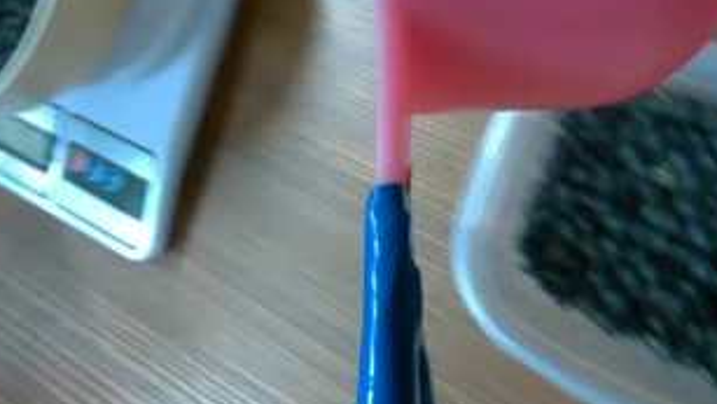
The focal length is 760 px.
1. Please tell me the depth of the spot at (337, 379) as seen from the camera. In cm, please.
37.5 cm
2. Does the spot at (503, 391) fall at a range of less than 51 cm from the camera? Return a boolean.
true
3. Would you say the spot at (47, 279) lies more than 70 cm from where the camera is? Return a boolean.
false
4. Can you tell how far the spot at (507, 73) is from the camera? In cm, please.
8.9 cm
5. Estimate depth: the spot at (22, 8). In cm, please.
38.5 cm
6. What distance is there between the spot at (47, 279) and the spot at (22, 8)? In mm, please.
166 mm
